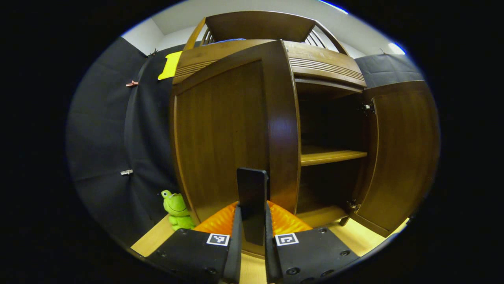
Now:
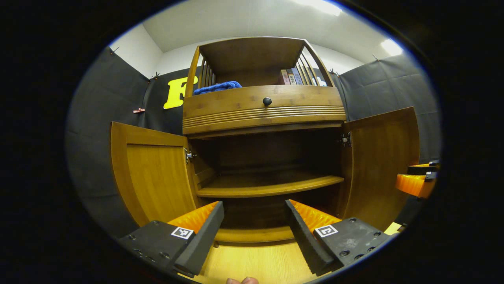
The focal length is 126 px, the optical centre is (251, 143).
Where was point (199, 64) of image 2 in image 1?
[200, 39]
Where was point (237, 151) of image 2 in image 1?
hidden
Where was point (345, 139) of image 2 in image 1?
[367, 106]
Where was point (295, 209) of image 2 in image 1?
on the gripper
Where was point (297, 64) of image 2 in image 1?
[307, 41]
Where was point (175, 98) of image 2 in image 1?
[171, 68]
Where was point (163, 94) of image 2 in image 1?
[159, 66]
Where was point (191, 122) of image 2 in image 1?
[185, 70]
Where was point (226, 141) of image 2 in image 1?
hidden
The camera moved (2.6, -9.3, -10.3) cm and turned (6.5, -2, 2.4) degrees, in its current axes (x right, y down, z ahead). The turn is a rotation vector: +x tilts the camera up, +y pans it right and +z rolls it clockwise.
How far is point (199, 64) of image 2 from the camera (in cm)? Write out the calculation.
Same point in image 1: (200, 39)
Lens distortion: too large to triangulate
Depth: about 83.9 cm
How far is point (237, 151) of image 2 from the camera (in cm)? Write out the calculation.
Same point in image 1: hidden, so can't triangulate
Depth: about 72.3 cm
